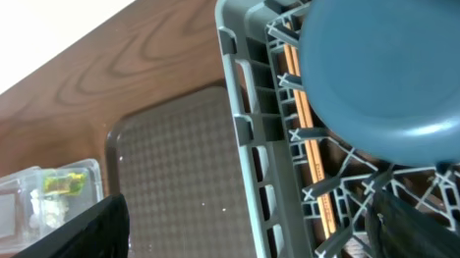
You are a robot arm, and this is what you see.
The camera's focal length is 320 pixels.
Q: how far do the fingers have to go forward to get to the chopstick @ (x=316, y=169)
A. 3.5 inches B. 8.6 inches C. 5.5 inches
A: B. 8.6 inches
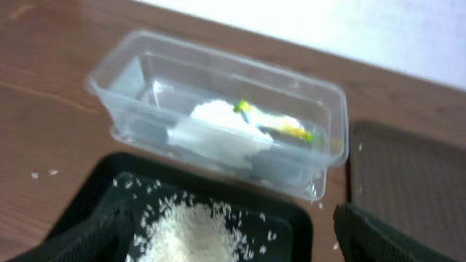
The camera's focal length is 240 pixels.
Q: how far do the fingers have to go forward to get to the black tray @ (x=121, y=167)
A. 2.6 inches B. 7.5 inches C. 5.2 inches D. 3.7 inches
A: B. 7.5 inches
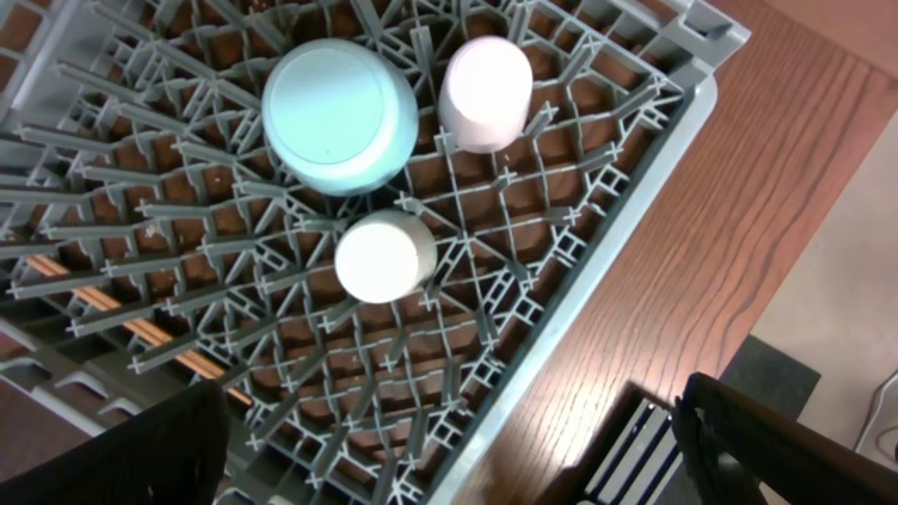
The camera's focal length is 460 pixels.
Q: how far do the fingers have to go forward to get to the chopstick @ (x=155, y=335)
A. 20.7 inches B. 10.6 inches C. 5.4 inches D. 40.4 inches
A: B. 10.6 inches
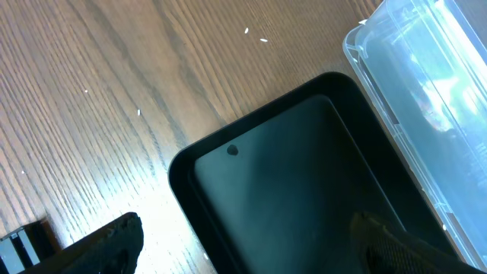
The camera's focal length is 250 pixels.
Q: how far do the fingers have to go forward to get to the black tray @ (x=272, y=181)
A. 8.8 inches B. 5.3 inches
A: B. 5.3 inches
